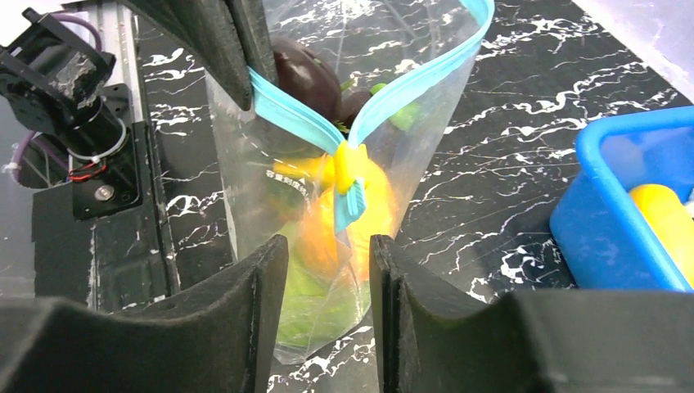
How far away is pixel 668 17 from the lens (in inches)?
20.09

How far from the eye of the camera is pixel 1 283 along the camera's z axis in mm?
346

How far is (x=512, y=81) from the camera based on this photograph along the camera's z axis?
0.50 metres

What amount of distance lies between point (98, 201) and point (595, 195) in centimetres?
49.3

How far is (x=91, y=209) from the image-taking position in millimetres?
383

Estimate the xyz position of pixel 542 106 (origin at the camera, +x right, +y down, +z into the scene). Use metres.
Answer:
(0.265, -0.127, 0.479)

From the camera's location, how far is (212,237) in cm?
37.4

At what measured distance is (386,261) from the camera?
11.0 centimetres

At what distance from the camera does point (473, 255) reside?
371 mm

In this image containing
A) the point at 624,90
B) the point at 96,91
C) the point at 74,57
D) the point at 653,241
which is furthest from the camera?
the point at 624,90

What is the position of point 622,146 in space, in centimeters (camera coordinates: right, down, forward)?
(24.9, -4.8, 31.8)

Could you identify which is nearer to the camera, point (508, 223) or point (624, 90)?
point (508, 223)

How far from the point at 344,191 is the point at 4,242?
44.0 cm

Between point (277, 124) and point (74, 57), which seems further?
point (74, 57)

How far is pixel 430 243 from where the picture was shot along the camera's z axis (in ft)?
1.23

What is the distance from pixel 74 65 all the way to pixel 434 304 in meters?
0.40

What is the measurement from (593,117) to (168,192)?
54.7cm

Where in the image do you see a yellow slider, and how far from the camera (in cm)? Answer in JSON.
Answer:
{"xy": [348, 169], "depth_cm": 11.2}
